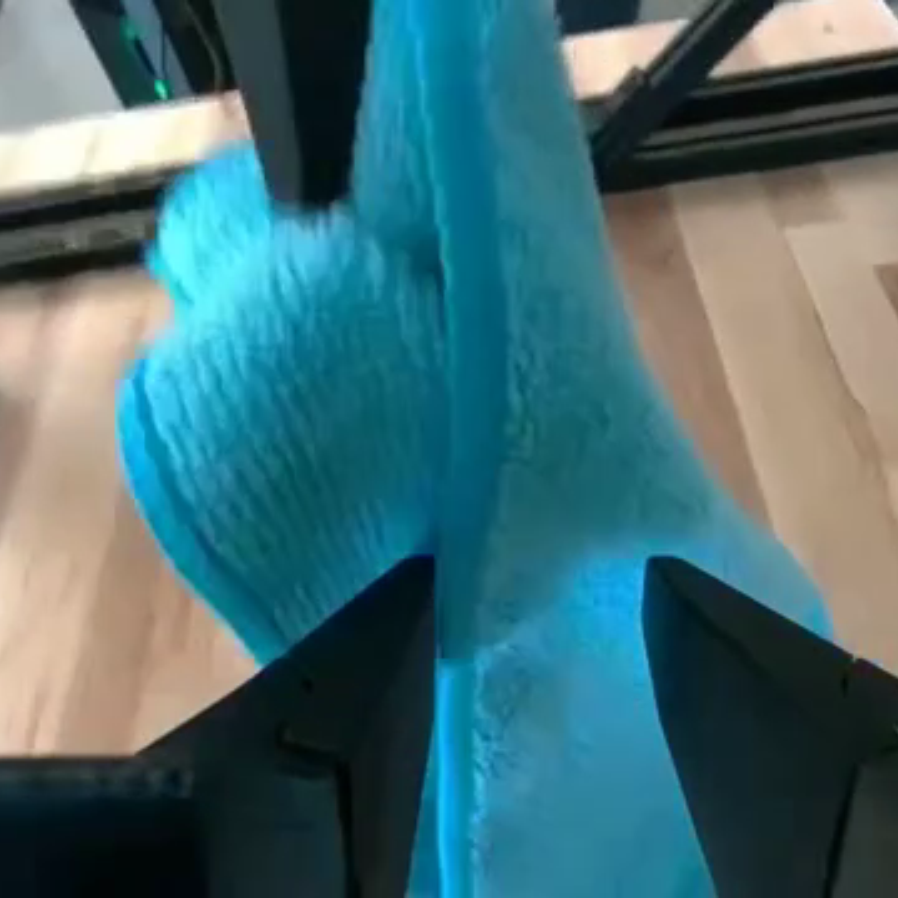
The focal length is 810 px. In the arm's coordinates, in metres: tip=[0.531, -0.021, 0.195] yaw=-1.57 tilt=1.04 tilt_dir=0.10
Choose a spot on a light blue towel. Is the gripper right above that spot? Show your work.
Light blue towel: pixel (392, 402)
Going straight down, the gripper lands at: (607, 893)
Offset right in the picture ≈ -0.020 m
Offset up in the picture ≈ 0.023 m
Picture right, in the arm's axes = (cos(yaw), sin(yaw)) = (cos(-1.57), sin(-1.57)) = (0.001, -1.000)
Picture up, in the arm's axes = (-sin(yaw), cos(yaw)) = (1.000, 0.001)
Move = offset right · picture right + offset up · picture up = -0.020 · (0.001, -1.000) + 0.023 · (1.000, 0.001) = (0.023, 0.020) m
Goal = tip + move = (0.531, -0.021) + (0.023, 0.020) = (0.554, -0.001) m
Length of the move = √(0.023² + 0.020²) = 0.030 m
Lined up (within 0.02 m)? 0.030 ≥ 0.02, so no
